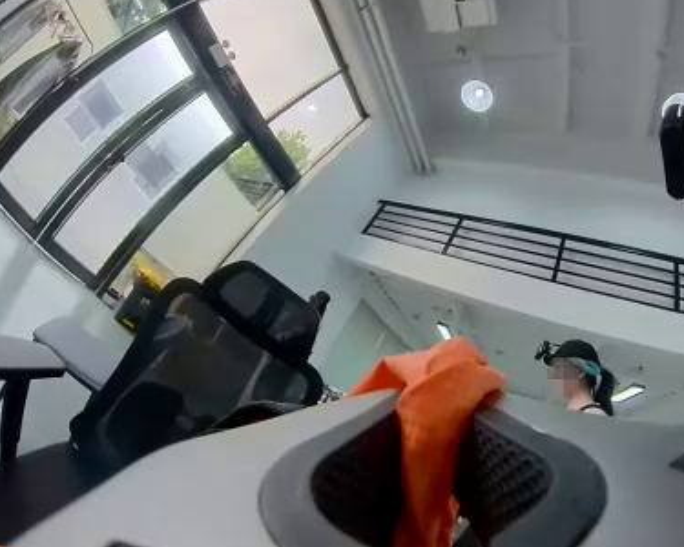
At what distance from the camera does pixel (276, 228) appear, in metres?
About 3.667 metres
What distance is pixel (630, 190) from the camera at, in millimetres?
About 2480 millimetres
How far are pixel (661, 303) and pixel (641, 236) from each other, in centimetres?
About 100.8 centimetres
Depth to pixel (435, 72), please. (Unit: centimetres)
About 414.0 centimetres
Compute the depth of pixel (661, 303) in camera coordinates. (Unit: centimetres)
About 178.1 centimetres
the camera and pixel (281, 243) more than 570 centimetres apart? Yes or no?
No
